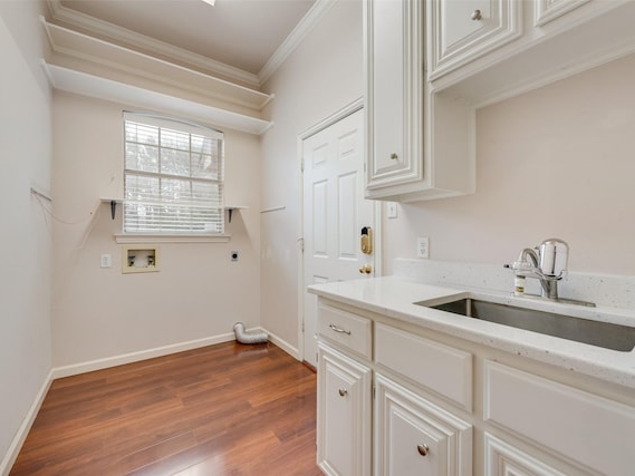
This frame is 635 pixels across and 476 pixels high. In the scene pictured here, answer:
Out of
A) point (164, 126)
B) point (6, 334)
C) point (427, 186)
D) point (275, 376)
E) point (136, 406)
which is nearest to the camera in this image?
point (427, 186)

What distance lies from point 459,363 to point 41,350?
2831 millimetres

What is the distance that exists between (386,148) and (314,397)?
1794 millimetres

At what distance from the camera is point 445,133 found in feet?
4.28

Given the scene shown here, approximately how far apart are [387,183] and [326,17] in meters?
1.81

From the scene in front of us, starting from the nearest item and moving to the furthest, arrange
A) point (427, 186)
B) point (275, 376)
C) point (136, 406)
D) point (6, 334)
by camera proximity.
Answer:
point (427, 186)
point (6, 334)
point (136, 406)
point (275, 376)

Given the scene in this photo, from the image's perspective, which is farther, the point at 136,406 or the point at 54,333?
the point at 54,333

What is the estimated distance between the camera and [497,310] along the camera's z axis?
1228 mm

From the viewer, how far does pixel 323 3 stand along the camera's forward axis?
7.68 feet

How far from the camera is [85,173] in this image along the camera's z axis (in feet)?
8.64

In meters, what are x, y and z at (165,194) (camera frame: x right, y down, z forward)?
(-1.48, -0.43, 2.98)

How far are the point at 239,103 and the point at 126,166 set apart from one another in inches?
52.5

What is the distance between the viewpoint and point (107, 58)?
2.67 m

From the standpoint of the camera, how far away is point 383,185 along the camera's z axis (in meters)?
1.46

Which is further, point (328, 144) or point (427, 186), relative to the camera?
point (328, 144)

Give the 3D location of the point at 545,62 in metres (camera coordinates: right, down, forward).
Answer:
(0.85, -0.65, 1.06)

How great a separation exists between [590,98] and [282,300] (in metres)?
2.71

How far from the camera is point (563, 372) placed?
2.04 ft

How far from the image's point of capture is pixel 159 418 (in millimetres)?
1954

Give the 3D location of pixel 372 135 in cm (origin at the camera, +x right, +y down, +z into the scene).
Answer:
(29, -53, 151)

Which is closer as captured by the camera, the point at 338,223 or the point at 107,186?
the point at 338,223

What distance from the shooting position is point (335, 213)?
2.34 m

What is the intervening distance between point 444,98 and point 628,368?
1.15 metres
